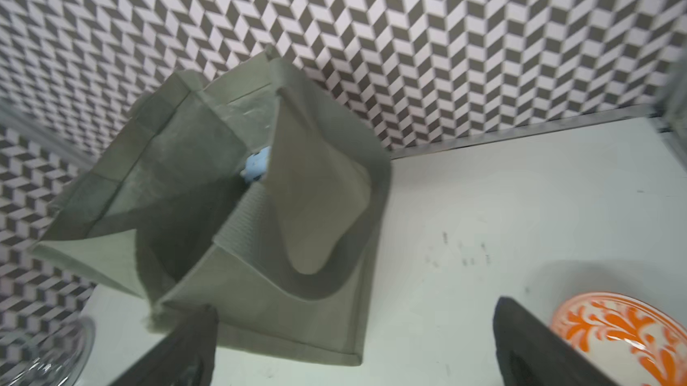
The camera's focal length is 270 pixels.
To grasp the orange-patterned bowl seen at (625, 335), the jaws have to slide right.
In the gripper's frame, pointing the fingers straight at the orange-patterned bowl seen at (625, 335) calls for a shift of 29.9 cm to the right and 18.3 cm down.
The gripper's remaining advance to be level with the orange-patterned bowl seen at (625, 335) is 10.9 cm.
